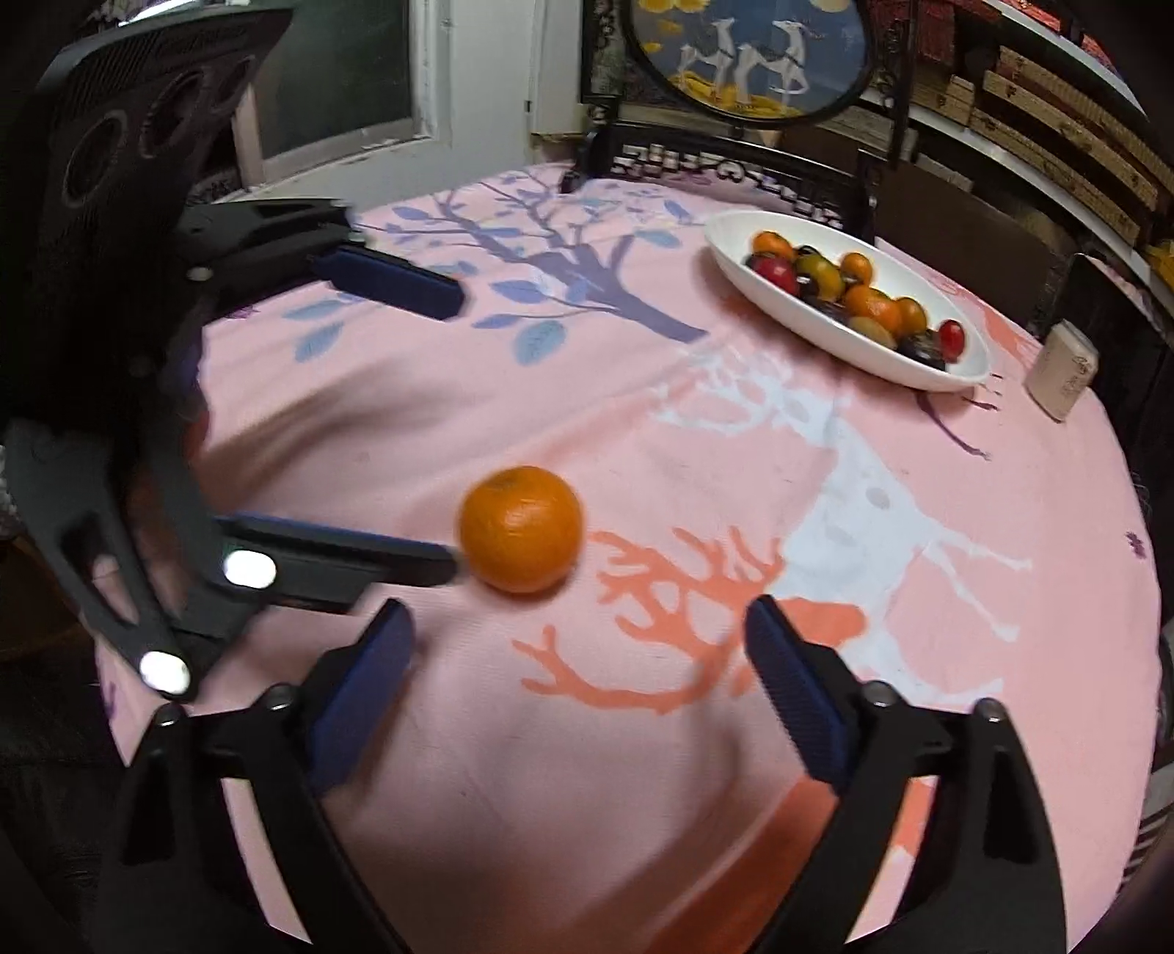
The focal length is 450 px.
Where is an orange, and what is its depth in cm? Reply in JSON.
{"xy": [521, 528], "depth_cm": 12.8}
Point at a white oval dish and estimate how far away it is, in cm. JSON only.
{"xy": [844, 346], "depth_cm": 21.9}
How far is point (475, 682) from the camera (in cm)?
12.5
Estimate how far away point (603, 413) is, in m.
0.205
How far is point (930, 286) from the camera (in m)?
0.308
